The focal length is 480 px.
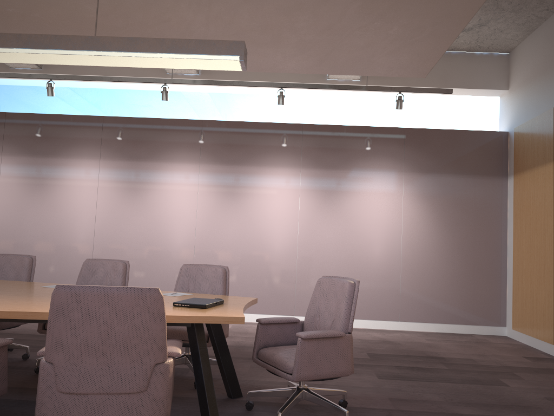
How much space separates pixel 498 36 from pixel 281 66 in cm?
361

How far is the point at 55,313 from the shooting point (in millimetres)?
2116

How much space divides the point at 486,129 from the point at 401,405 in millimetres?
5372

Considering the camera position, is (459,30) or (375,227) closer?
(459,30)

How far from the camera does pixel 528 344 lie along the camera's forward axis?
638 centimetres

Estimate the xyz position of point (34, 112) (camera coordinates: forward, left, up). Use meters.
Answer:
(7.87, 3.98, 1.56)

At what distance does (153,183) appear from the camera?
7.37m

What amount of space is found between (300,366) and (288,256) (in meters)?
4.23

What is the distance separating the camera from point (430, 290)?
7.11 m

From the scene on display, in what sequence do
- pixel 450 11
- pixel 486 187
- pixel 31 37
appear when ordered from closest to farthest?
1. pixel 31 37
2. pixel 450 11
3. pixel 486 187

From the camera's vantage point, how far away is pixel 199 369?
9.29 feet

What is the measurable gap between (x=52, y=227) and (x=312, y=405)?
5.46 meters

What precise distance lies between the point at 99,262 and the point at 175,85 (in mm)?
4100

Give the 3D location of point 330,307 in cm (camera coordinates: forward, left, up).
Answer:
(347, -39, -72)

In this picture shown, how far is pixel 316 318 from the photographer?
11.7 ft

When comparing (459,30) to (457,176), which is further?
(457,176)

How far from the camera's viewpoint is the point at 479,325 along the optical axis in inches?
278

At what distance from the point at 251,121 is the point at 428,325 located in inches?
163

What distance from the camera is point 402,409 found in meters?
3.54

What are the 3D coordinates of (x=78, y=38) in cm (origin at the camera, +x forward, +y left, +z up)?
(330, 137, 116)

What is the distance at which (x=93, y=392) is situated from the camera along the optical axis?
211 cm

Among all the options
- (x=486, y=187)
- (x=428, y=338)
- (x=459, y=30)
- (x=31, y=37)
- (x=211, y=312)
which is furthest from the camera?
(x=486, y=187)

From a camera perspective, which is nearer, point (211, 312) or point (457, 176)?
point (211, 312)
